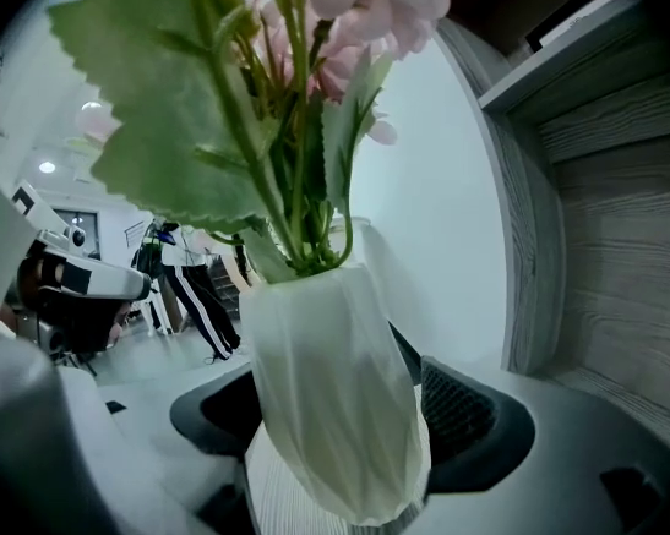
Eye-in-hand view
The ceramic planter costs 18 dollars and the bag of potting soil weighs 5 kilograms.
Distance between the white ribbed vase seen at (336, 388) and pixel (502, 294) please 15 in
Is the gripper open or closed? Closed around an object
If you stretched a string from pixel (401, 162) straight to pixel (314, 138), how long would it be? 25 in
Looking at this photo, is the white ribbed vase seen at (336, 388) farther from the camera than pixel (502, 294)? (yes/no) no
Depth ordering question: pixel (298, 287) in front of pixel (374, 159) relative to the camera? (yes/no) yes
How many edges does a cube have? 12 edges
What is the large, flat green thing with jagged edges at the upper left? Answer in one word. Leaf
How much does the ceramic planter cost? The ceramic planter costs 18 dollars.
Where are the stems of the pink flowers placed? The stems are in the white vase.
